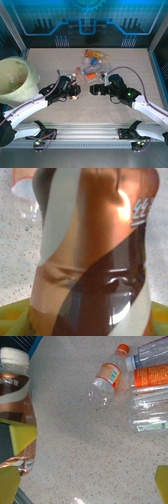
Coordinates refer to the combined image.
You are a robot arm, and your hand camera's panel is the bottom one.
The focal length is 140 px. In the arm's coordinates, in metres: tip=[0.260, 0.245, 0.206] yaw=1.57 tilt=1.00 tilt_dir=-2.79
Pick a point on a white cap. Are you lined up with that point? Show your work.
White cap: pixel (14, 356)
Spot straight below the gripper: (138, 481)
Gap right in the picture ≈ -0.077 m
Gap up in the picture ≈ 0.128 m
Picture right, in the arm's axes = (cos(yaw), sin(yaw)) = (cos(1.57), sin(1.57)) = (0.001, 1.000)
Picture up, in the arm's axes = (-sin(yaw), cos(yaw)) = (-1.000, 0.001)
Move = gap right × picture right + gap up × picture up = -0.077 × (0.001, 1.000) + 0.128 × (-1.000, 0.001) = (-0.128, -0.077) m
New position = tip + move = (0.260, 0.245) + (-0.128, -0.077) = (0.132, 0.168) m
Distance to move = √((-0.128)² + (-0.077)²) = 0.149 m
Lined up (within 0.02 m)? 0.149 ≥ 0.02, so no
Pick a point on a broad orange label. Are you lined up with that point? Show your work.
Broad orange label: pixel (159, 372)
Spot straight below the gripper: (138, 481)
Gap right in the picture ≈ 0.075 m
Gap up in the picture ≈ 0.166 m
Picture right, in the arm's axes = (cos(yaw), sin(yaw)) = (cos(1.57), sin(1.57)) = (0.001, 1.000)
Picture up, in the arm's axes = (-sin(yaw), cos(yaw)) = (-1.000, 0.001)
Move = gap right × picture right + gap up × picture up = 0.075 × (0.001, 1.000) + 0.166 × (-1.000, 0.001) = (-0.166, 0.075) m
New position = tip + move = (0.260, 0.245) + (-0.166, 0.075) = (0.094, 0.320) m
Distance to move = √((-0.166)² + 0.075²) = 0.182 m
Lined up (within 0.02 m)? 0.182 ≥ 0.02, so no
